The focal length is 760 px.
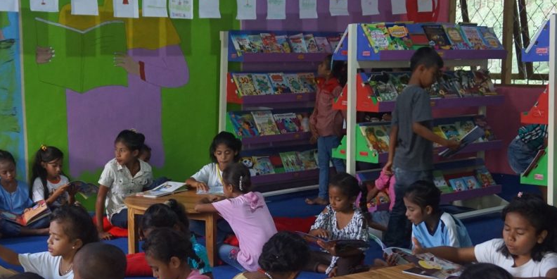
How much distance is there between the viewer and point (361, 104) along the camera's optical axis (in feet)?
20.5

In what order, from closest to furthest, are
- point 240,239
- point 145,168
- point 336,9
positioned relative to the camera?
point 240,239, point 145,168, point 336,9

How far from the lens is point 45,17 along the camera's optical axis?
6.62m

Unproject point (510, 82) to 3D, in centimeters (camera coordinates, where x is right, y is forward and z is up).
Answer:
(258, 873, 62)

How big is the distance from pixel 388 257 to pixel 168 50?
13.3 feet

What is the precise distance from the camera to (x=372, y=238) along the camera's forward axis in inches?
240

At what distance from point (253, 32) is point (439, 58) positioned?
9.39 feet

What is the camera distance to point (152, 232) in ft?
10.3

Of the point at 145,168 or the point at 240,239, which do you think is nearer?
the point at 240,239

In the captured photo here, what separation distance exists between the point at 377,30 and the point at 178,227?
9.79 ft

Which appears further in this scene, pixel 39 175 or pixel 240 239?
pixel 39 175

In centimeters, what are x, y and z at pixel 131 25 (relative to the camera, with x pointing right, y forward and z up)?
(-139, 715, 107)

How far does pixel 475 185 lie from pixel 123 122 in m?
3.31

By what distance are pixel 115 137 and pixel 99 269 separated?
463 centimetres

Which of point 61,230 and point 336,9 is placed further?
point 336,9

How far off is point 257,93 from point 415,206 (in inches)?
140

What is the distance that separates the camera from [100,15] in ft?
22.8

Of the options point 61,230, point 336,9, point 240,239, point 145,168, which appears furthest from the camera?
point 336,9

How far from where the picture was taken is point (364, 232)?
4799 mm

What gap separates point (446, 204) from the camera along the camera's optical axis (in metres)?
7.30

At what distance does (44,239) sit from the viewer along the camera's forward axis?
19.9 feet

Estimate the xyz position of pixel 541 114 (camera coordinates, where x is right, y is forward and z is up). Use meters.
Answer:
(1.75, 5.24, 0.16)

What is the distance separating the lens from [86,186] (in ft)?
20.4
